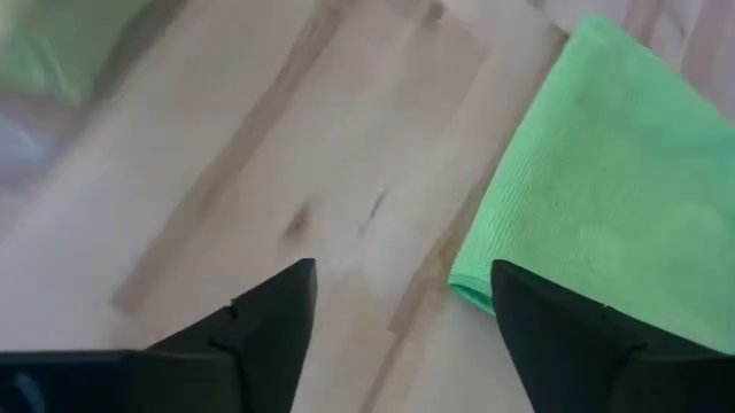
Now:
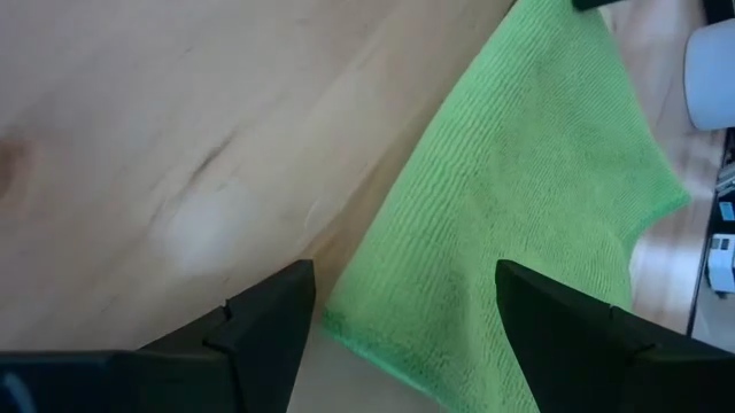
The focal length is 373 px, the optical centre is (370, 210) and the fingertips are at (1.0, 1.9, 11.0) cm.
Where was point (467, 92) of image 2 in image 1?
[523, 134]
